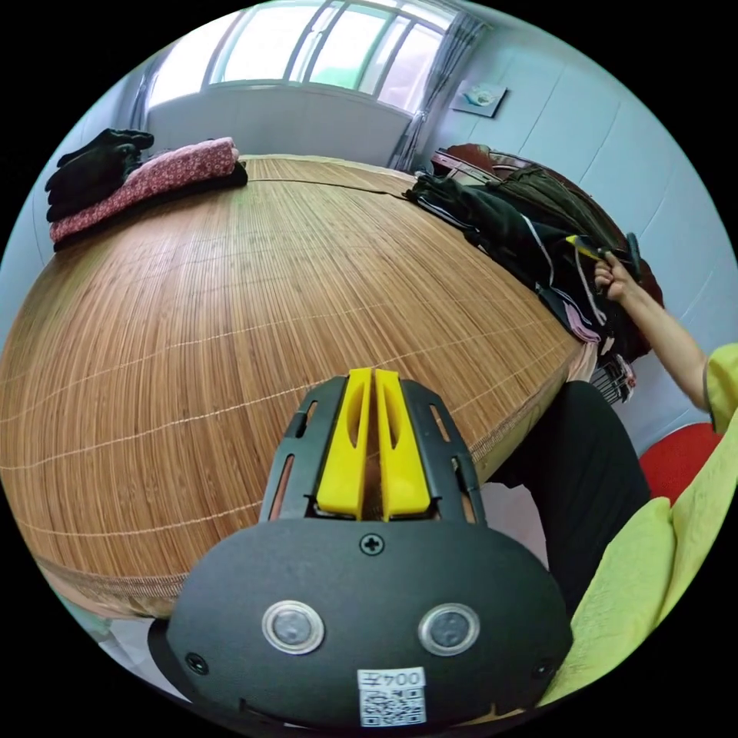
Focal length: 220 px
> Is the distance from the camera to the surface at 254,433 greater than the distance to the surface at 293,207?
no
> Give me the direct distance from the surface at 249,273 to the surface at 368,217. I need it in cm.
34.3
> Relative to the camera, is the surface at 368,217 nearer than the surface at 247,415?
no
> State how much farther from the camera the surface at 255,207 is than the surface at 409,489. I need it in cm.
27.1
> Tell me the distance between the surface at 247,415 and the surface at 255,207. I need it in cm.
45.4
